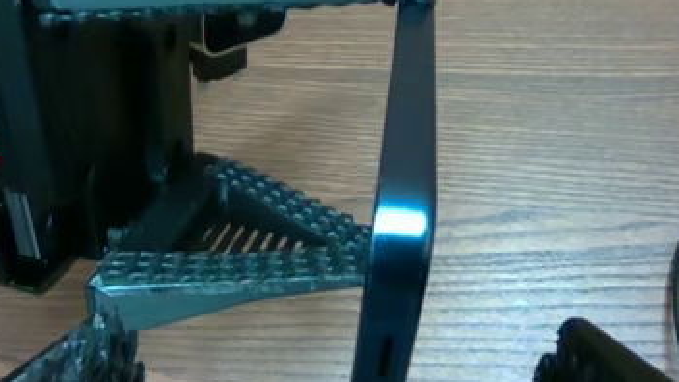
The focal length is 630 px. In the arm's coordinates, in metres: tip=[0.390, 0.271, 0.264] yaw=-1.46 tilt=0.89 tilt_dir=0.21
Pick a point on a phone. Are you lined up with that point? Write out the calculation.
Phone: at (392, 218)
Spot straight below the gripper: (349, 348)
Gap right in the picture ~ 0.008 m
Gap up in the picture ~ 0.011 m
Picture right, in the arm's axes = (cos(yaw), sin(yaw)) = (cos(-1.46), sin(-1.46)) = (0.111, -0.994)
Picture up, in the arm's axes = (-sin(yaw), cos(yaw)) = (0.994, 0.111)
Move = gap right * picture right + gap up * picture up = 0.008 * (0.111, -0.994) + 0.011 * (0.994, 0.111) = (0.012, -0.007) m
Target = tip + move = (0.390, 0.271) + (0.012, -0.007) = (0.402, 0.264) m
Distance to move = sqrt(0.012**2 + (-0.007)**2) = 0.014 m
Lined up (within 0.02 m)? 0.014 < 0.02, so yes
